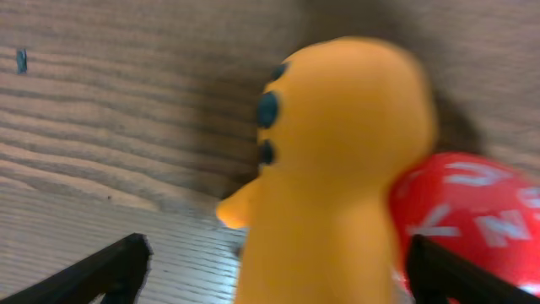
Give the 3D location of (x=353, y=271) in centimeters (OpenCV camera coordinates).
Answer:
(2.6, 3.8, 8.8)

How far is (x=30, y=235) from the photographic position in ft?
0.525

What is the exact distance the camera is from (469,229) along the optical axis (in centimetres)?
8.8

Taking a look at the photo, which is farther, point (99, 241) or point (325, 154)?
point (99, 241)

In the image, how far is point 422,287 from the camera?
0.088 metres

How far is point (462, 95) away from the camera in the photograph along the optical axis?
145 mm

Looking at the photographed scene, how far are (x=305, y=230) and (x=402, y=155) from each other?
4.1 cm

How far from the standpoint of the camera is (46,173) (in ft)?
0.523

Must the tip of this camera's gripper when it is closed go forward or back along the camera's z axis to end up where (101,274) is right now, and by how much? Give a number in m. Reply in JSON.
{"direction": "back", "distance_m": 0.022}

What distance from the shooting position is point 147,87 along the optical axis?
0.511 feet

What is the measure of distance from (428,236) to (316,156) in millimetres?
48

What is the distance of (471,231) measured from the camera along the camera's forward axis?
0.088 metres

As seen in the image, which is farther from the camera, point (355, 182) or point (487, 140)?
point (487, 140)

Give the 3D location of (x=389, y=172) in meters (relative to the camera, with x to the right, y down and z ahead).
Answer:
(0.039, 0.007, 0.092)

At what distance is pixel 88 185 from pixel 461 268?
18.0 centimetres

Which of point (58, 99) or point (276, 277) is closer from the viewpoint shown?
point (276, 277)

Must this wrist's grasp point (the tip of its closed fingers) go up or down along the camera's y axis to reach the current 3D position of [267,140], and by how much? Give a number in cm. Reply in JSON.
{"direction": "up", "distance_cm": 3.8}

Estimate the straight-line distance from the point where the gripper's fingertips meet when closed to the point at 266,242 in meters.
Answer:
0.003

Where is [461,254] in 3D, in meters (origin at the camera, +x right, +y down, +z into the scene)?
(0.061, 0.033, 0.088)

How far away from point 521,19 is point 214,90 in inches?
6.58

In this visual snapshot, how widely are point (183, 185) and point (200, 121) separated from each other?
0.037 meters

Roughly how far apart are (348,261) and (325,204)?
1.9 centimetres

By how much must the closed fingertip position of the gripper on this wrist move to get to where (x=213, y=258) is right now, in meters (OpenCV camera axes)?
(-0.032, 0.026, 0.058)

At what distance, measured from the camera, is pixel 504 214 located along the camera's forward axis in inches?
3.41

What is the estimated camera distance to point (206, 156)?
0.153 meters
